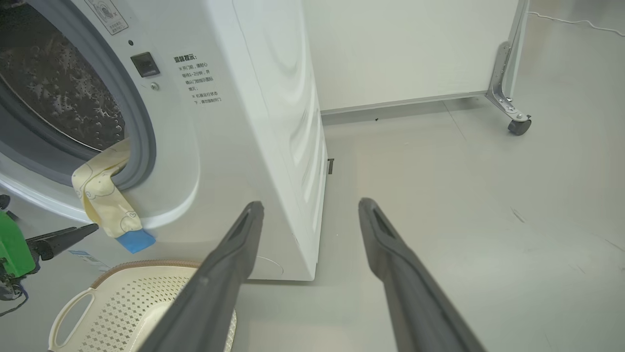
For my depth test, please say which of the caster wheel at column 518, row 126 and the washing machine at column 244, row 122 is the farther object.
caster wheel
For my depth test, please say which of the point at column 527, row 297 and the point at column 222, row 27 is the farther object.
point at column 527, row 297
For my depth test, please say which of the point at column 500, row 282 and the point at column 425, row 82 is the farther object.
point at column 425, row 82
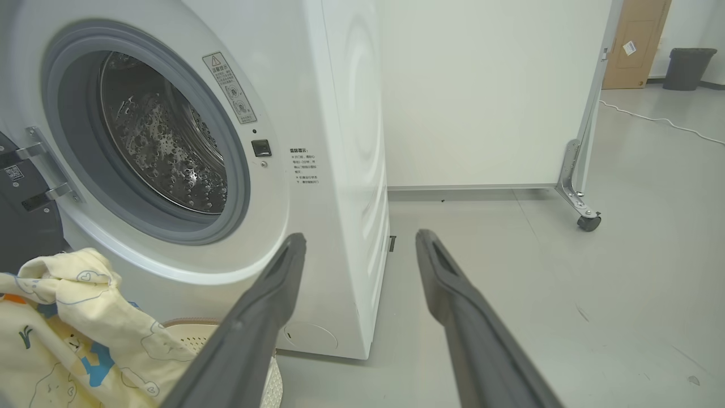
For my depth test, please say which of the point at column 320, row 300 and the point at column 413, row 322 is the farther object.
point at column 413, row 322
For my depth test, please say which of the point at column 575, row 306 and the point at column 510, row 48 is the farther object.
point at column 510, row 48
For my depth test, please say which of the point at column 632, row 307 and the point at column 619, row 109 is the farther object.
point at column 619, row 109
